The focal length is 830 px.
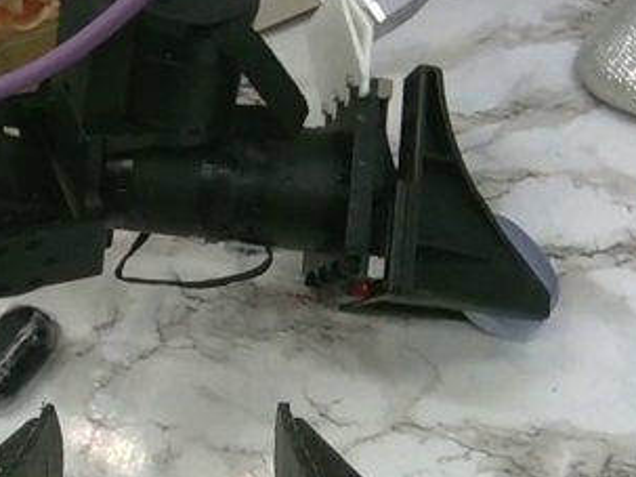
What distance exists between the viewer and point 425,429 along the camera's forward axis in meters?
0.412

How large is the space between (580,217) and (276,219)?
18.0 cm

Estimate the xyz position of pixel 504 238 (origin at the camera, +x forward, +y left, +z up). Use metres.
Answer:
(0.382, -0.081, -0.001)

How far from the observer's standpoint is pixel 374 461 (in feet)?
1.340

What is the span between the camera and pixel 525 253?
408 millimetres

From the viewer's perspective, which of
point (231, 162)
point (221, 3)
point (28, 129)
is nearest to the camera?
point (221, 3)

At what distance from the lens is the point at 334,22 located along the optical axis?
38.7cm

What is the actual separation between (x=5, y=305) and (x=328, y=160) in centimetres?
25.1

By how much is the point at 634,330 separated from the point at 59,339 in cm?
31.3

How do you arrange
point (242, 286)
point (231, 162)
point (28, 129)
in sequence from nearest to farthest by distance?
point (28, 129) → point (231, 162) → point (242, 286)

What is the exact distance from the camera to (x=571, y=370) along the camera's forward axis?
415mm

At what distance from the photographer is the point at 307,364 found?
1.447 feet

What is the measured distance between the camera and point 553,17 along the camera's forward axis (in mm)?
526

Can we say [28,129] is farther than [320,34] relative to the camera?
No

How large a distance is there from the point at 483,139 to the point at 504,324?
0.122m

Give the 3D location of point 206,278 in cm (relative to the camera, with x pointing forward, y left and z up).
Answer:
(48.0, 6.5, -2.3)

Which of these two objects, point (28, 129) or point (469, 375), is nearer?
point (28, 129)

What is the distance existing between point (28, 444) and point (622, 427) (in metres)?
0.336

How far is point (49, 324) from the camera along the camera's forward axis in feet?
1.536

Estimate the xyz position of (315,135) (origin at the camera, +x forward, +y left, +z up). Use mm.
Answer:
(371, 2, 44)

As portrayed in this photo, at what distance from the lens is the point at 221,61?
30.9 centimetres

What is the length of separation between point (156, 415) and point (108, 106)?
0.198m

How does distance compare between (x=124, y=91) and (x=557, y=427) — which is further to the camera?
(x=557, y=427)
